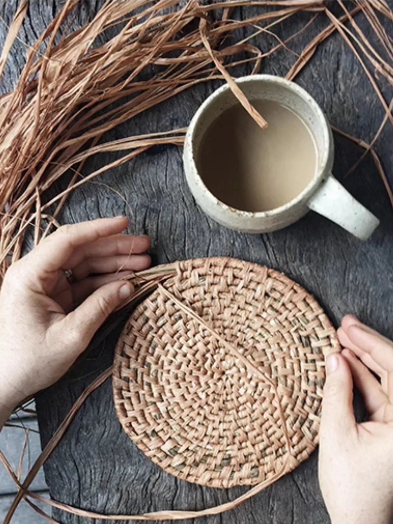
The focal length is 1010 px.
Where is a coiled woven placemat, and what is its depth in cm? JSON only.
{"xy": [223, 372], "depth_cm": 66.0}
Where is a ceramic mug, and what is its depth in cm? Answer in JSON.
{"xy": [313, 192], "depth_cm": 60.2}
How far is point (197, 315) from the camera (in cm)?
66.1
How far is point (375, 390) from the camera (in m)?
0.647
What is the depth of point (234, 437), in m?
0.653
